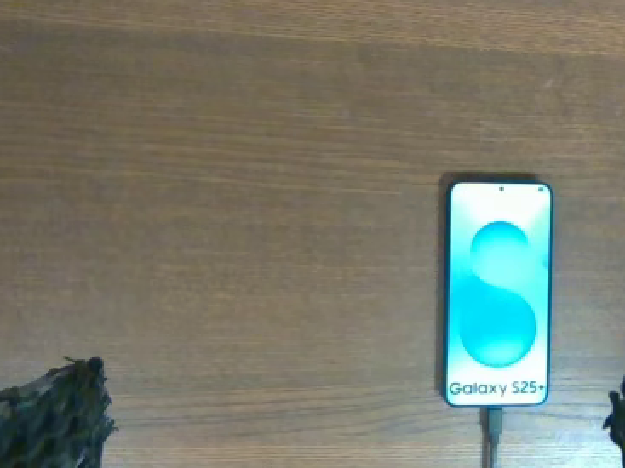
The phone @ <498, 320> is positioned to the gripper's right.
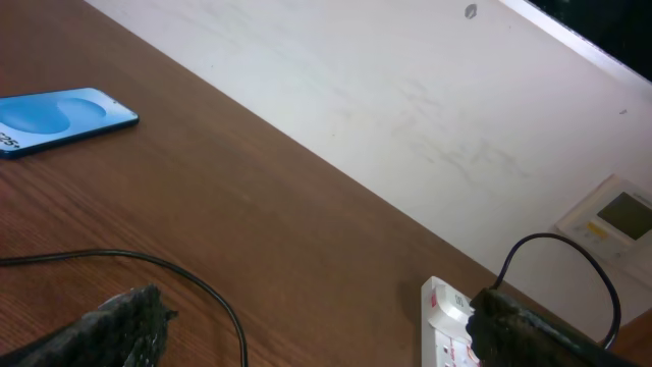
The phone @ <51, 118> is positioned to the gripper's left.
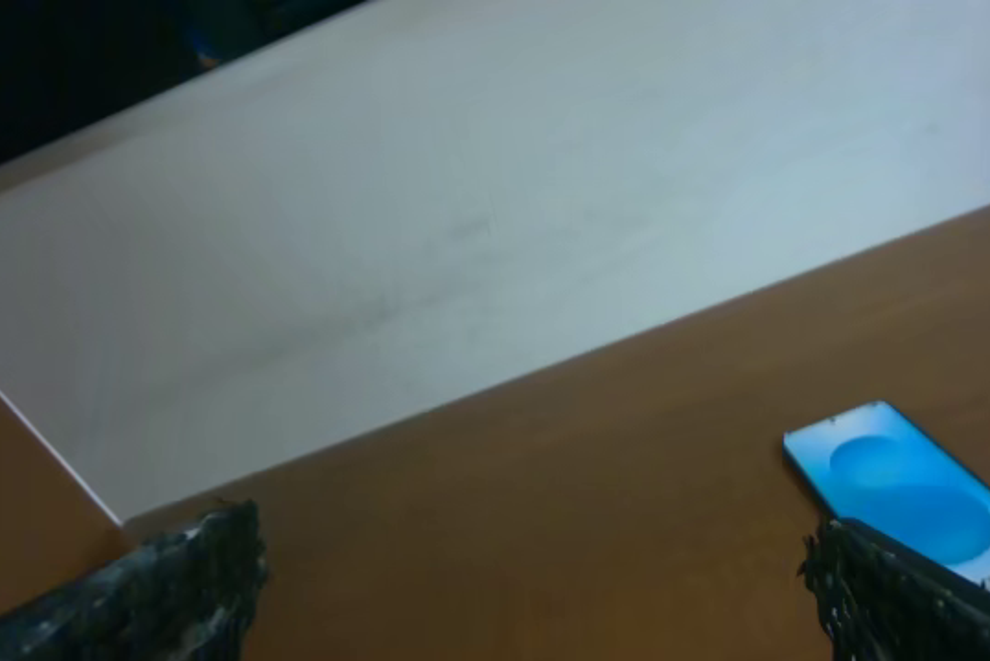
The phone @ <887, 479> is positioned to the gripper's right.
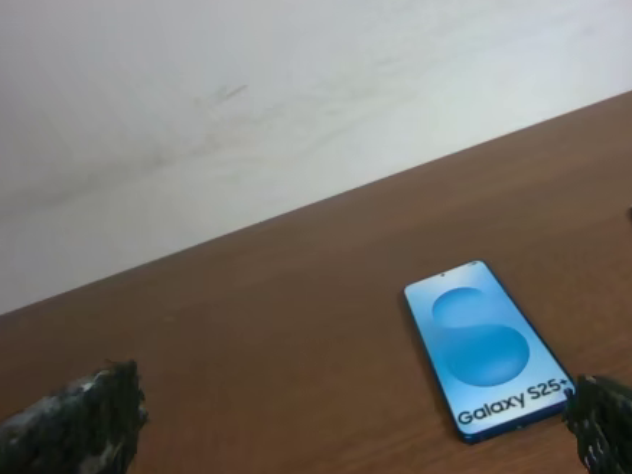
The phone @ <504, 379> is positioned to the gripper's right.
